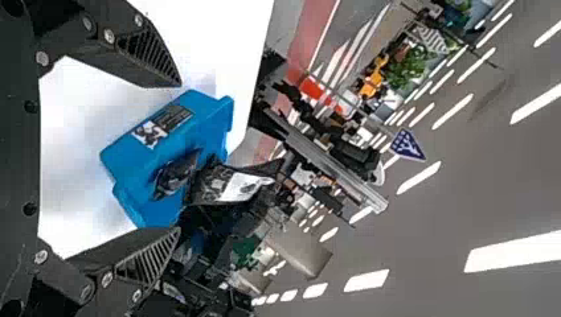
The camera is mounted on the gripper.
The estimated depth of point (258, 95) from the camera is 2058 millimetres.
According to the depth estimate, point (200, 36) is 428 millimetres from the camera.
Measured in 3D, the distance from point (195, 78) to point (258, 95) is 1601 millimetres.
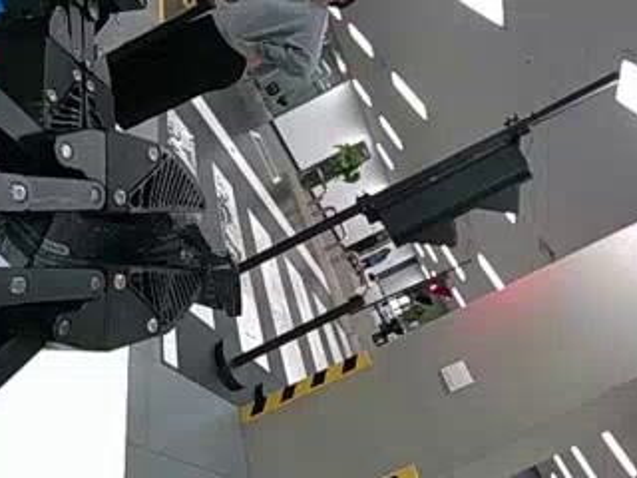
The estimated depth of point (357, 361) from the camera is 2372 millimetres.
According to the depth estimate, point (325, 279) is 7784 millimetres from the camera.
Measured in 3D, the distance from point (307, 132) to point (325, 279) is 2672 millimetres.
